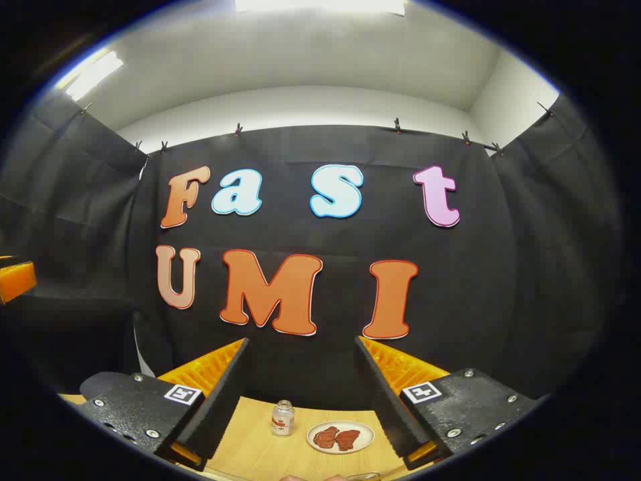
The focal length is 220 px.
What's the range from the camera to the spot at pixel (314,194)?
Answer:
The depth is 0.759 metres.
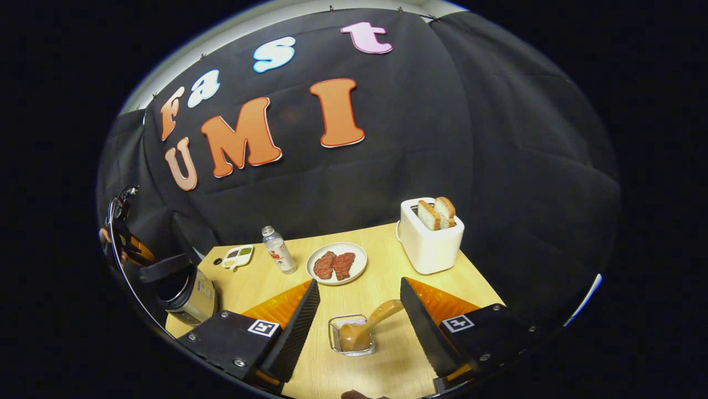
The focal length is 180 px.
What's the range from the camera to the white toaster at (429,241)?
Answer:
The depth is 0.371 metres.
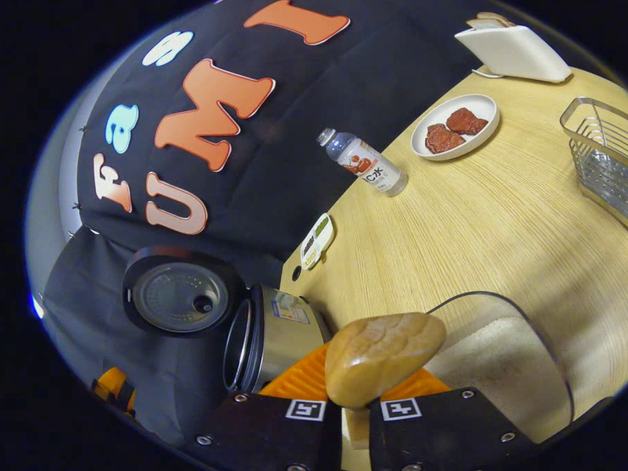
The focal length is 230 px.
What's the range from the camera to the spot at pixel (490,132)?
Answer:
The depth is 0.223 metres.
